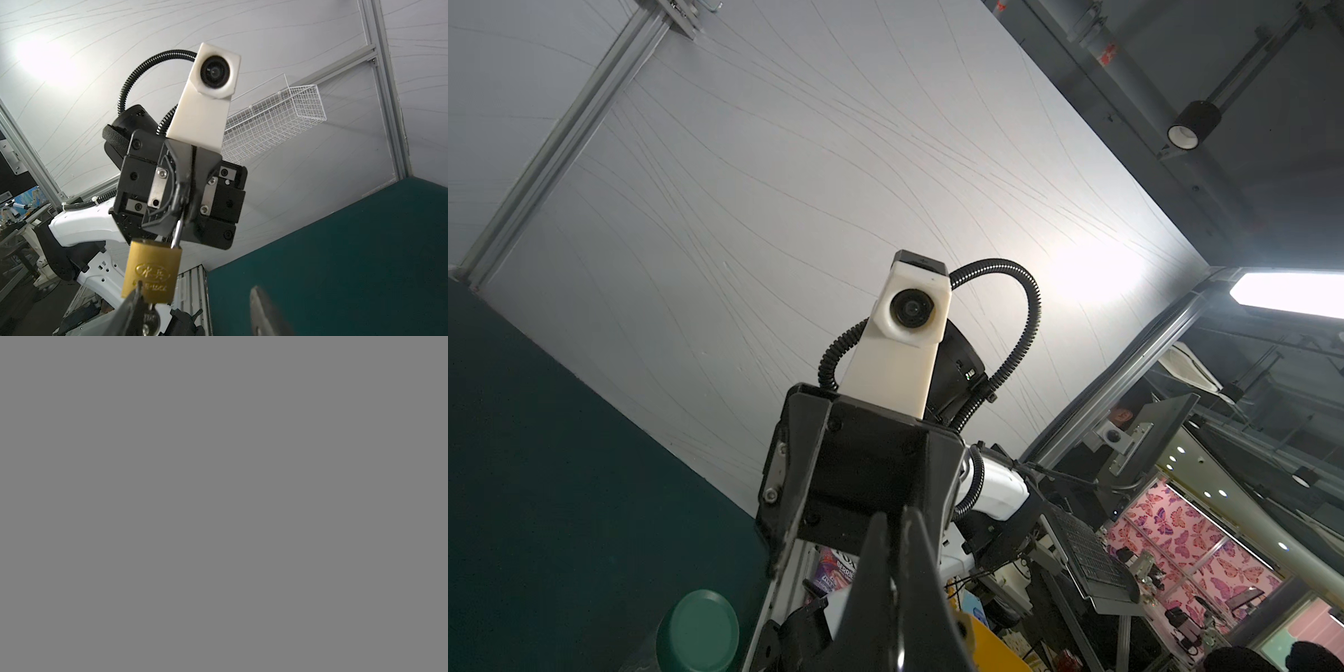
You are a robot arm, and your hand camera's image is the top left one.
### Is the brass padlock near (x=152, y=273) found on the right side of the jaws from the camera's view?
No.

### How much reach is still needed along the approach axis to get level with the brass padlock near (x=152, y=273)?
Close to 0.5 inches.

